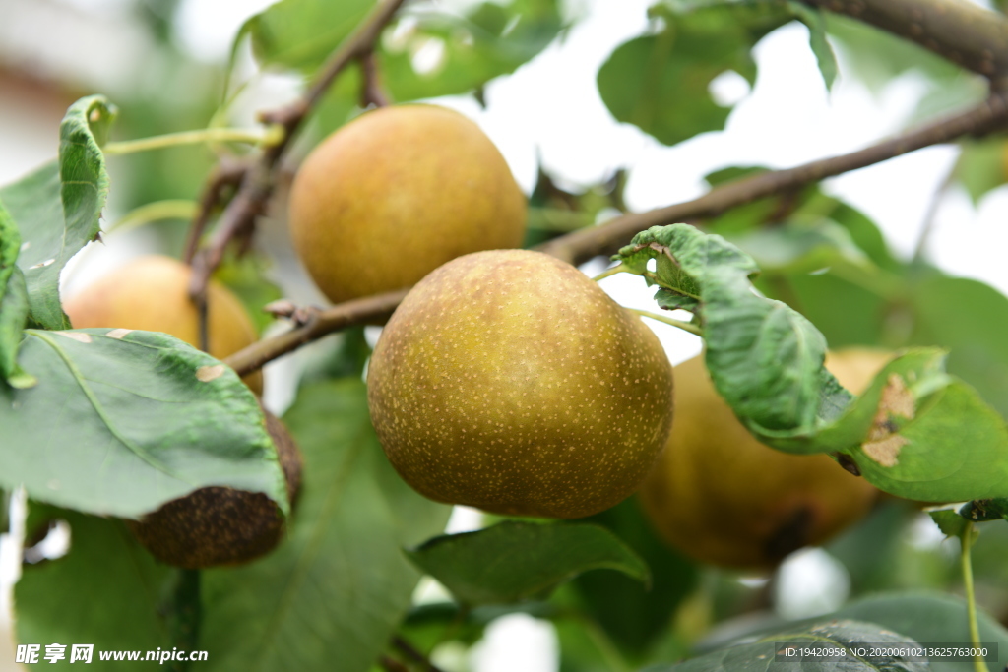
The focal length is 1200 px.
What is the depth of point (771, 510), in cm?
43.4
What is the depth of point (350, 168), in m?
0.374
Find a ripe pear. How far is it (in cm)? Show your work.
Position in the image: (519, 389)
Edges: (377, 349), (667, 428)
Apparent size = √((667 − 377)² + (428 − 349)²) = 301 px
Real size ≈ 7.4 cm
Distance from the camera = focal length × real size ÷ apparent size = 1200 × 7.4 ÷ 301 = 29.5 cm
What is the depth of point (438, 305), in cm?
30.0
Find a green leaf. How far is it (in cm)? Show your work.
Position in the image: (522, 559)
Edges: (417, 565), (635, 553)
Apparent size = √((635 − 417)² + (565 − 553)²) = 218 px
Real size ≈ 6.3 cm
Distance from the camera = focal length × real size ÷ apparent size = 1200 × 6.3 ÷ 218 = 34.7 cm
